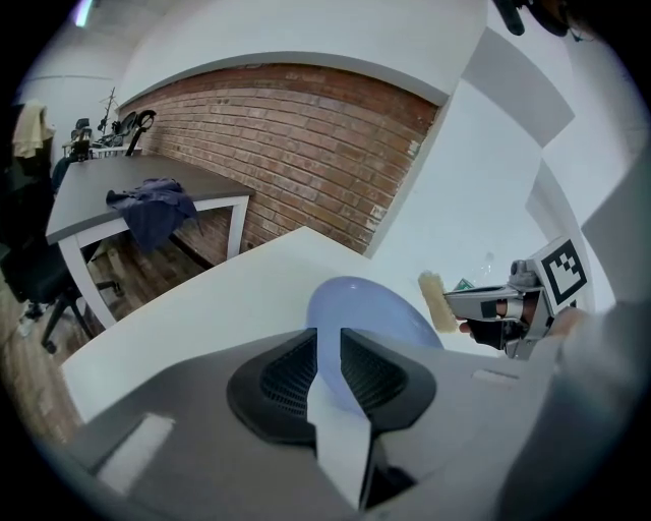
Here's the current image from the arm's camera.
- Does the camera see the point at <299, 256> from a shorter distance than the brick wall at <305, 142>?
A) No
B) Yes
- B)
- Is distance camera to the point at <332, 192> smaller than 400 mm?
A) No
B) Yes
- A)
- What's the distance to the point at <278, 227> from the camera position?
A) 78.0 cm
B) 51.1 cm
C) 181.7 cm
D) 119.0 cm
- A)
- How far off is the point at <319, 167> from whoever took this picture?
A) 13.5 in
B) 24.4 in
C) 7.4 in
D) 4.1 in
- B)
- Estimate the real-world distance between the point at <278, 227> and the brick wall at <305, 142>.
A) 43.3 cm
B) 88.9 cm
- A)
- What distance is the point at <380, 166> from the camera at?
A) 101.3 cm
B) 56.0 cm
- B)
